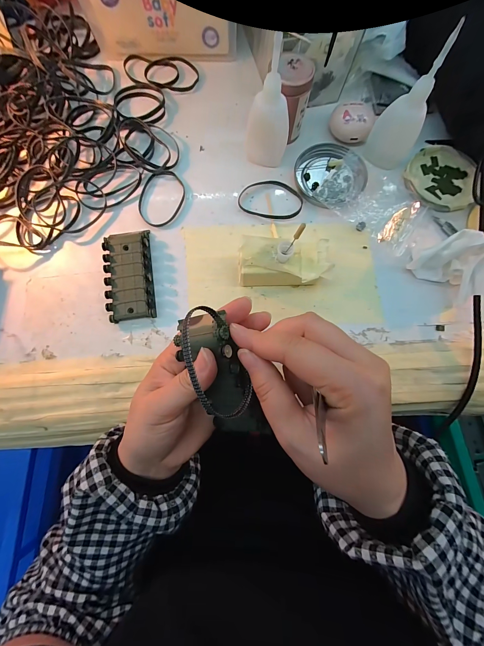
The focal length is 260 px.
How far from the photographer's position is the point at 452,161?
0.300 m

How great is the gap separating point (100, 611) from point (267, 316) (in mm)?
292

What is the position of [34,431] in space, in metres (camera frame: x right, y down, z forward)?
(-0.185, 0.097, 0.232)

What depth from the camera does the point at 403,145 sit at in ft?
0.897

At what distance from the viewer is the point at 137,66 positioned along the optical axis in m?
0.332

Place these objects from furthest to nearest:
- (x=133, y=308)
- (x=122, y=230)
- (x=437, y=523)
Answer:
(x=122, y=230), (x=133, y=308), (x=437, y=523)

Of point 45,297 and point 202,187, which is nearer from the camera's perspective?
point 45,297

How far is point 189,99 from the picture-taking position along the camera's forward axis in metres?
0.323

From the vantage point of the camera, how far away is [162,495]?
0.687ft

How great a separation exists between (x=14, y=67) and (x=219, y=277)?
1.104 feet

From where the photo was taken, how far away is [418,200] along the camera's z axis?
0.284 meters

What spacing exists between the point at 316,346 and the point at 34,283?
0.941ft

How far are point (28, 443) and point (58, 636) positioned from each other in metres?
0.151

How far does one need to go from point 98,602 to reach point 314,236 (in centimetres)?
37.7

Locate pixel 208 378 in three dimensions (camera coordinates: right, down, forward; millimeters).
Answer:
(-22, 36, 168)

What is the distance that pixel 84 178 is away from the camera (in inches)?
11.32

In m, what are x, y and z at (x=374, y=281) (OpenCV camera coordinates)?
(0.136, -0.043, 0.268)

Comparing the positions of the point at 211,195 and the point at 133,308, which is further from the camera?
the point at 211,195

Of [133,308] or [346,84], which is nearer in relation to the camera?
[133,308]

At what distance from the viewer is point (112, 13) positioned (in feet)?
0.960

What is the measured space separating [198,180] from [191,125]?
3.19 inches

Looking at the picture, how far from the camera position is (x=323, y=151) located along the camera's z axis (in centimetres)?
29.6

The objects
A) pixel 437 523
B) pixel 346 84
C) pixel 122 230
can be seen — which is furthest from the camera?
pixel 346 84
